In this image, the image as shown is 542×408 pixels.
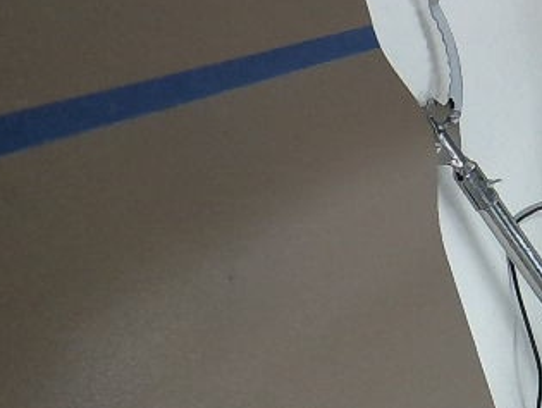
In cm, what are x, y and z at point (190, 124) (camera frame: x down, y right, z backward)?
(-2.5, -2.6, -26.0)

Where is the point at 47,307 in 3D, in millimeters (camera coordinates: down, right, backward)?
(27, -59, -211)

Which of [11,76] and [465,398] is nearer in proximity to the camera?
[11,76]

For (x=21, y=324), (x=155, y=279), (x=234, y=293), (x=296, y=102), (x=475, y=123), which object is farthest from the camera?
(x=475, y=123)

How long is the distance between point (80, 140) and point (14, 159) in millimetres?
22

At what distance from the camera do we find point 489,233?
23.51 inches

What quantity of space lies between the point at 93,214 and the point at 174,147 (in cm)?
3.9

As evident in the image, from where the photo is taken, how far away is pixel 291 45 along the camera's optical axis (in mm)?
304

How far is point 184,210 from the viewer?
9.90 inches

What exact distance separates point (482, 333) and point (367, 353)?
29.3 centimetres

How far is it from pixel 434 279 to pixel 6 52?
7.91 inches

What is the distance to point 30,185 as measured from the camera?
0.706 feet

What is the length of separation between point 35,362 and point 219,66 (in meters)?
0.12

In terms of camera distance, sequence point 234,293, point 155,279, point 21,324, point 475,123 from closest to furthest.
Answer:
point 21,324
point 155,279
point 234,293
point 475,123

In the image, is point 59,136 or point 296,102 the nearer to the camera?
point 59,136

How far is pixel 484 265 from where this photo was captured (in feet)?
1.92

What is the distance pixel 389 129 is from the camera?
0.34 m

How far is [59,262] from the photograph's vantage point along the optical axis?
0.710 ft

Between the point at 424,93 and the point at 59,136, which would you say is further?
the point at 424,93

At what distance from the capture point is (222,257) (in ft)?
0.85

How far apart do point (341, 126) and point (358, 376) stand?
0.318 ft

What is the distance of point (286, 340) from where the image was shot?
27.2 centimetres

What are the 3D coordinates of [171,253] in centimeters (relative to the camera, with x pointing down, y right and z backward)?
(1.5, -3.0, -24.4)
